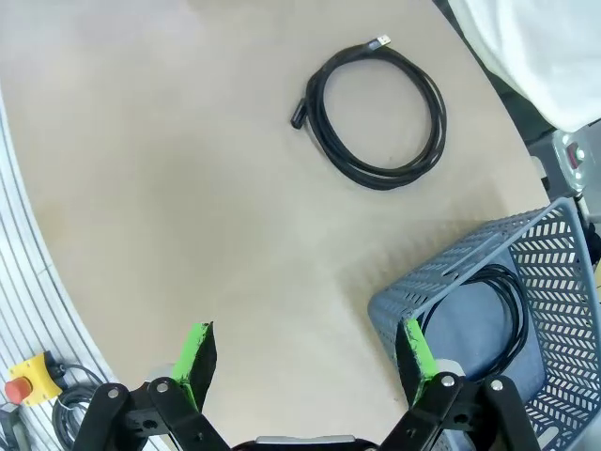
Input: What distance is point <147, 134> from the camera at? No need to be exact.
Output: About 34 cm
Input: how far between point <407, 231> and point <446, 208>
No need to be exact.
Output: About 6 cm
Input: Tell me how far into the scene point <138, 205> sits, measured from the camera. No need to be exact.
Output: About 33 cm
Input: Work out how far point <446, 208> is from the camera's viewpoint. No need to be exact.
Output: About 37 cm
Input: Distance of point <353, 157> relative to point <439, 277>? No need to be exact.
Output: About 15 cm
